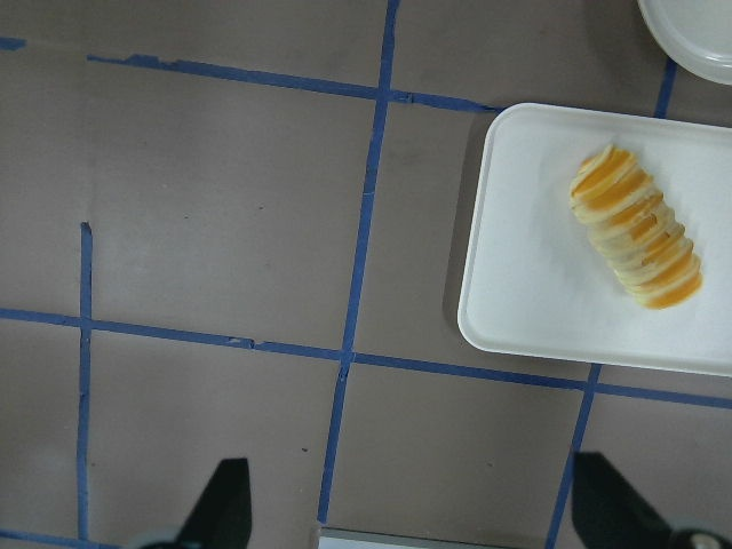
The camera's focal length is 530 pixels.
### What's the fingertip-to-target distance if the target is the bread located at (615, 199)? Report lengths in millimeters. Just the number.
349

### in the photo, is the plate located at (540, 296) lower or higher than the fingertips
higher

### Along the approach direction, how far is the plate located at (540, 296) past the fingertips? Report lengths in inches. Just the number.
13.0

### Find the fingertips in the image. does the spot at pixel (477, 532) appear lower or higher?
lower

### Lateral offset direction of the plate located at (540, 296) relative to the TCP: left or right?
right

